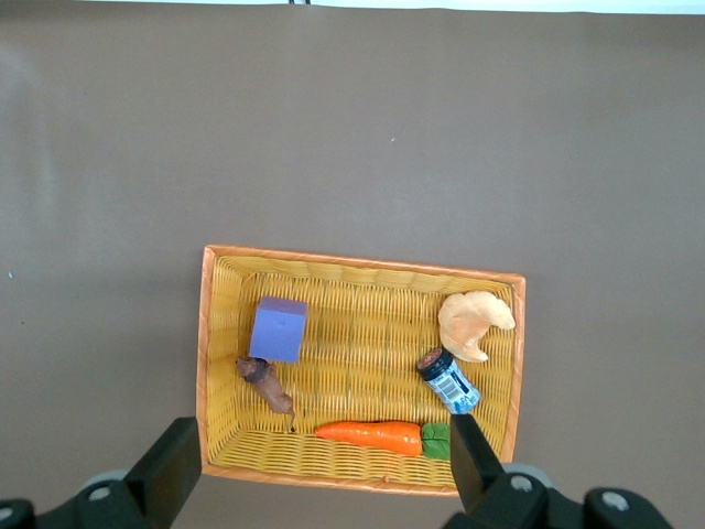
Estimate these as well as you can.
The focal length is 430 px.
> Side offset from my fingertips to the small can?
4.8 in to the right.
> Can you tell how far the small can is from the camera?
Maybe 21.3 in.
> Need the left-right offset of the yellow tray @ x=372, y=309 wrt the fingertips.
Maybe 1.5 in to the right.
